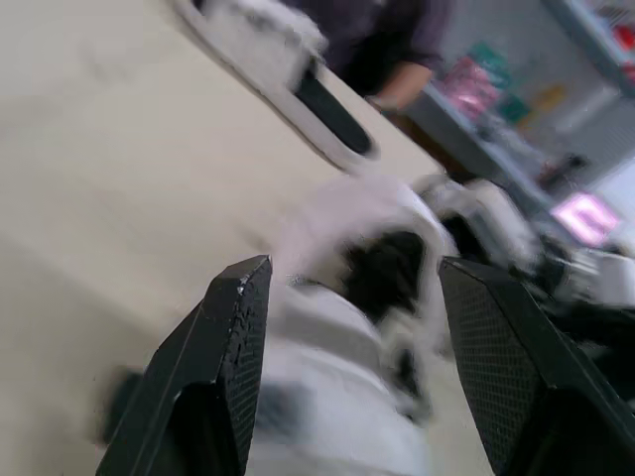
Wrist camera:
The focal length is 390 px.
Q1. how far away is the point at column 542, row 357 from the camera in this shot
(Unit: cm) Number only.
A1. 6.1

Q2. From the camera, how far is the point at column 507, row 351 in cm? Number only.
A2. 6.8

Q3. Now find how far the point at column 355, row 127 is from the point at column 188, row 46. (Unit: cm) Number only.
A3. 19.3

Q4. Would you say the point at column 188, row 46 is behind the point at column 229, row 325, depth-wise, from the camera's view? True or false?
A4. True

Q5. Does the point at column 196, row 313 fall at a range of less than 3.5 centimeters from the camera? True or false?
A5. False

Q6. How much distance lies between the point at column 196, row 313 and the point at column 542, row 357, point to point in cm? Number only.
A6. 5.9

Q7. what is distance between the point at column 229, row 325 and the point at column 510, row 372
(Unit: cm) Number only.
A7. 4.9

